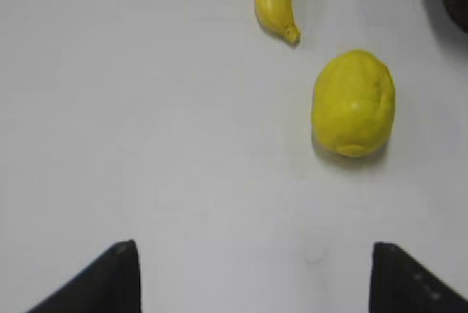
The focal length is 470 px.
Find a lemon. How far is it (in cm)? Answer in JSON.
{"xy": [353, 102], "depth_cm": 34.7}
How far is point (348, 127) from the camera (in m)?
0.349
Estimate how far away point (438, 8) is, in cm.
47.2
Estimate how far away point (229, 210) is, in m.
0.375
